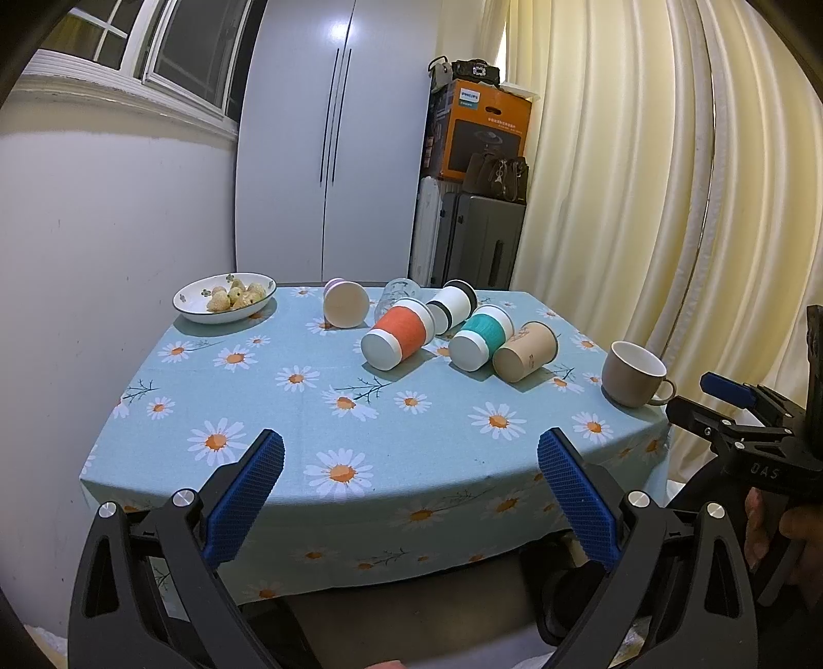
From the image, the width of the pink cup at (346, 302) is estimated at 7.5 centimetres.
The z-distance from the camera to the orange-sleeved cup at (399, 340) is 39.5 centimetres.
From the camera's viewpoint, the closer of the black-and-white cup at (453, 306) and the daisy tablecloth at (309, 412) is the daisy tablecloth.
From the camera's viewpoint, the closer of the pink cup at (346, 302) and the tan paper cup at (525, 351) is the tan paper cup.
Of the suitcase and the teal-sleeved cup at (481, 337), nearest the camera position is the teal-sleeved cup.
